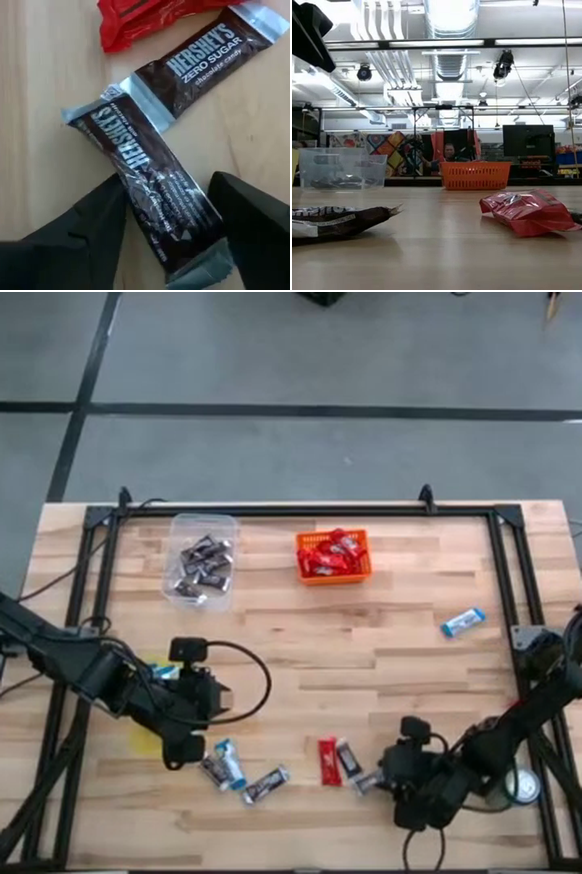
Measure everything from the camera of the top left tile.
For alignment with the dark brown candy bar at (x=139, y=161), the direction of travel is left.
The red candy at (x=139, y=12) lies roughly 7.5 cm from the fingertips.
